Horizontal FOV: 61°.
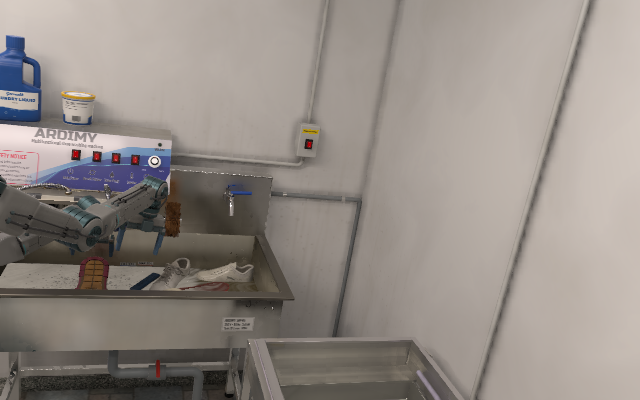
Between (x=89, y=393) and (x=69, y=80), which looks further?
(x=89, y=393)

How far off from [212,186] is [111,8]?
767mm

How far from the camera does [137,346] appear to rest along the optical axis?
179.0 centimetres

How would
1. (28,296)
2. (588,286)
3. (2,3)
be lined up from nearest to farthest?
(588,286) → (28,296) → (2,3)

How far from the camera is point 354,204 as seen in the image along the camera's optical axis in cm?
255.4

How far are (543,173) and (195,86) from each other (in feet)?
4.56

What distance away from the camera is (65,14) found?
197.8cm

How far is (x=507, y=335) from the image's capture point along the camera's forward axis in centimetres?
149.5

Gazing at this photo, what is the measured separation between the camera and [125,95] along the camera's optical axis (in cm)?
212.3

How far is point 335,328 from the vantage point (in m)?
2.73

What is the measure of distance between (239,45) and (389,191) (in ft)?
2.81

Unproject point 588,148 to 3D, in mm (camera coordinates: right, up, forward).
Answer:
(627, 120, 1265)

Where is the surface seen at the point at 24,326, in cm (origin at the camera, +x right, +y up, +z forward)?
(-90.7, -38.8, 166.4)

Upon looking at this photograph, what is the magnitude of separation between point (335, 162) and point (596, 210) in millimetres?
1363

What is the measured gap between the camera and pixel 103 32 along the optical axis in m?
2.03

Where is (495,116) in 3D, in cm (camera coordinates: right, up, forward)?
(52.2, 24.9, 161.3)

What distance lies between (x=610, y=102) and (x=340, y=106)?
1.31 metres

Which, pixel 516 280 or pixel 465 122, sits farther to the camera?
pixel 465 122

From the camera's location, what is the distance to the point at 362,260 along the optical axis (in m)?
2.50

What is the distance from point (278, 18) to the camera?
218.7 centimetres

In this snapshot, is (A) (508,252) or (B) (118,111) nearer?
(A) (508,252)

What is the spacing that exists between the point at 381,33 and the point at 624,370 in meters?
1.64

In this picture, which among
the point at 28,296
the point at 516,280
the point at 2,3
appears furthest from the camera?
the point at 2,3
